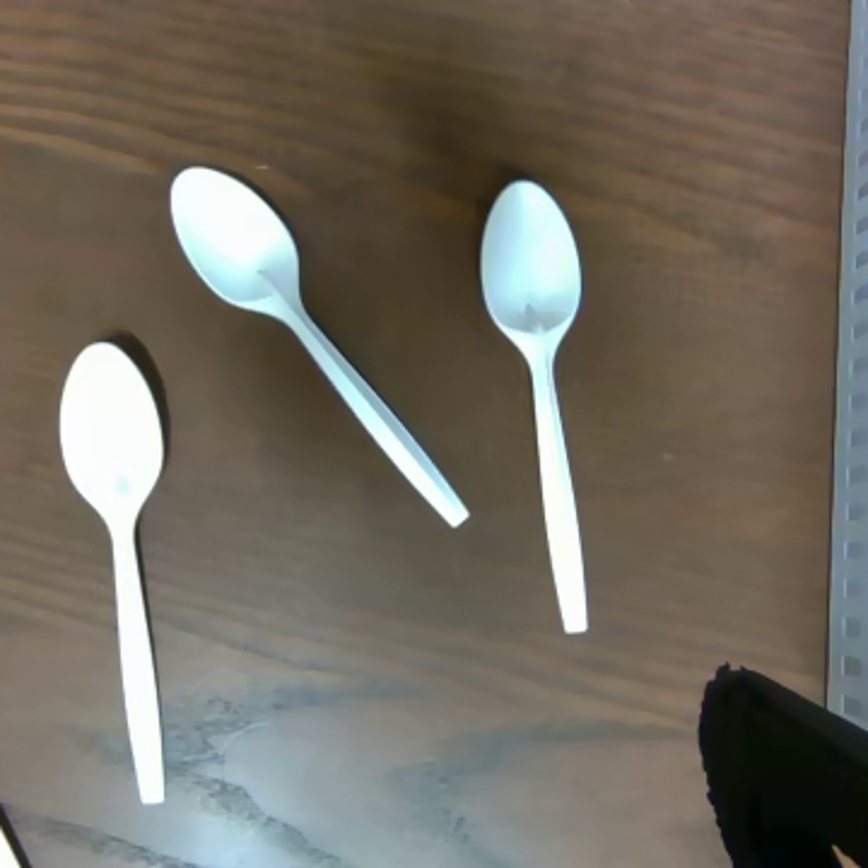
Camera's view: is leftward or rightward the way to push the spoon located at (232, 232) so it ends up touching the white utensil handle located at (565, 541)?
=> Rightward
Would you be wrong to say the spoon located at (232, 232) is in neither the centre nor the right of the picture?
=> No
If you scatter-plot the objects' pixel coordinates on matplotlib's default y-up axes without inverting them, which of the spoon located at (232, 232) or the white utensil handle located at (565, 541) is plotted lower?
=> The spoon
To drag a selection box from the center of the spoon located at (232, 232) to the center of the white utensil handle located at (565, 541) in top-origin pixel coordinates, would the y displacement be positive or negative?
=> Positive
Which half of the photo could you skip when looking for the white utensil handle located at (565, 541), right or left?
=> Left
